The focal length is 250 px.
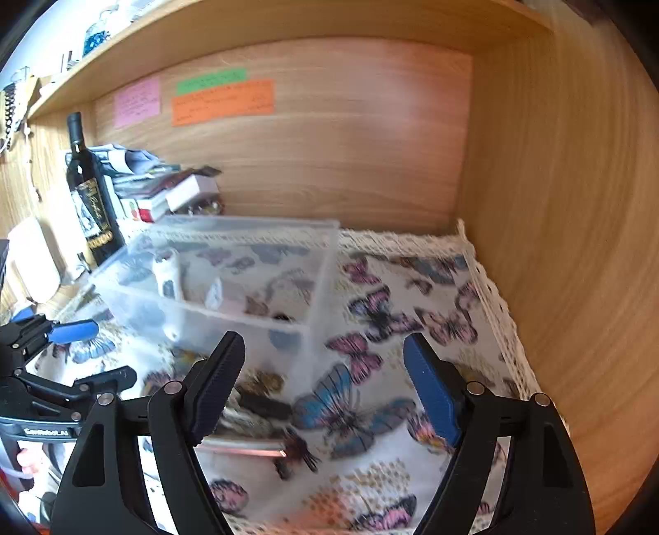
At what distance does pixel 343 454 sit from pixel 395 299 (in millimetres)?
186

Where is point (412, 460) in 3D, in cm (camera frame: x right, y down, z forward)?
(6.2, 13.2, 13.4)

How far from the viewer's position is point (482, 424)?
53 millimetres

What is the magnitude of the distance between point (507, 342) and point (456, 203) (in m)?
0.257

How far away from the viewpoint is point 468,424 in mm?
55

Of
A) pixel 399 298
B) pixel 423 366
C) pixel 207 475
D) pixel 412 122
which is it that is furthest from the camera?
pixel 412 122

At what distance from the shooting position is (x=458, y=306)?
0.275 meters

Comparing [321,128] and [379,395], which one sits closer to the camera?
[379,395]

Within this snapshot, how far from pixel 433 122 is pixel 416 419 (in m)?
0.394

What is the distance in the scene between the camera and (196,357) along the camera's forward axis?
0.212m

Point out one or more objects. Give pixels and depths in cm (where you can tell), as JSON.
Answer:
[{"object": "white plug", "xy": [214, 293], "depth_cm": 23.0}, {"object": "clear box", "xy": [231, 324]}]

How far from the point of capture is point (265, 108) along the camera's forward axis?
0.342 meters

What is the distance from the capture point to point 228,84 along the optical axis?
1.034 feet

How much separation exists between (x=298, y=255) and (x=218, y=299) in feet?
0.519

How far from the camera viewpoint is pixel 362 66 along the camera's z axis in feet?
0.936

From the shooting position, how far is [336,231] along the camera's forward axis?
0.271 meters

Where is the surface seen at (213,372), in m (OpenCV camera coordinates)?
(-0.038, 0.035, 0.078)

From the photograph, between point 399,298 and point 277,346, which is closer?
point 277,346
